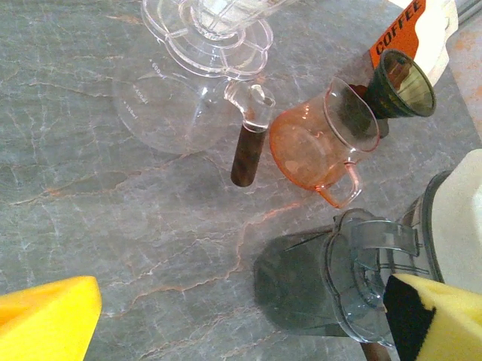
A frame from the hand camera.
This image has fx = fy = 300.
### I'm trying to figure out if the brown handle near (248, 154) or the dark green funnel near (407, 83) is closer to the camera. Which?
brown handle

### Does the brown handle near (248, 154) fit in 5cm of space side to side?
Yes.

